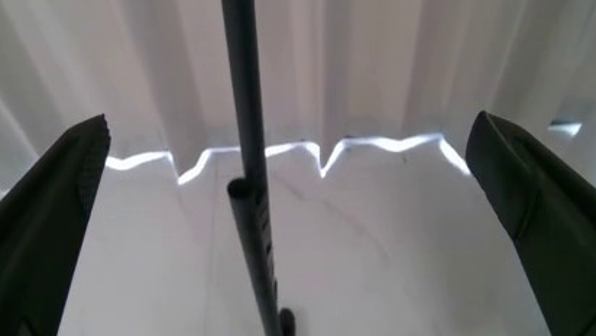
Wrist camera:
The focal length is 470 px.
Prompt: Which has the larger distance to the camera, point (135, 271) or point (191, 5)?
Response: I'd go with point (135, 271).

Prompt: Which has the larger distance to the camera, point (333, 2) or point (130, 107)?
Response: I'd go with point (130, 107).

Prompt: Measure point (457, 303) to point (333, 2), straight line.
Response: They're about 745 millimetres apart.

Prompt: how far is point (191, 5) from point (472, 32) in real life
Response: Estimated: 662 millimetres.

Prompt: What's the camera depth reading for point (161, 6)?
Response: Approximately 1019 millimetres.

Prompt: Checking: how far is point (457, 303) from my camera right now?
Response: That's 1139 millimetres.

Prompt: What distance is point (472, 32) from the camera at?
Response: It's 1129 millimetres away.

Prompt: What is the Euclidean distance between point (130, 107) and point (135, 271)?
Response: It's about 440 millimetres.

